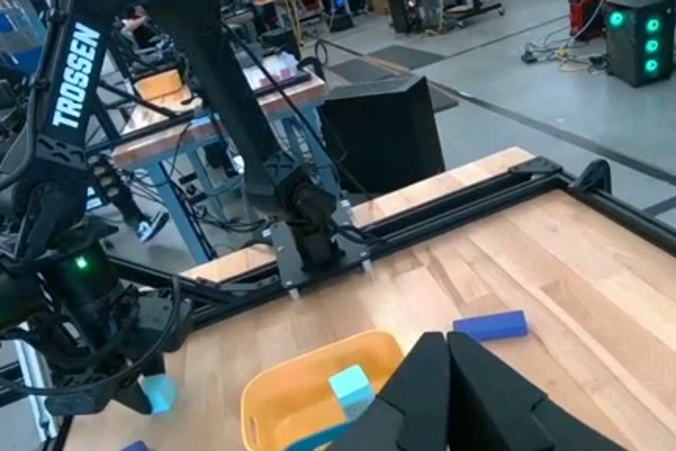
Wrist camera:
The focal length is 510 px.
For alignment with the orange tray at x=291, y=407, what lateral step should the arm take?
A: right: 0.110 m B: left: 0.110 m
=> B: left: 0.110 m
Ignoring left-right and up-down, how far ahead of the fingers along the gripper's pointing direction is the orange tray at x=291, y=407?
A: 0.322 m B: 0.208 m C: 0.134 m
=> A: 0.322 m
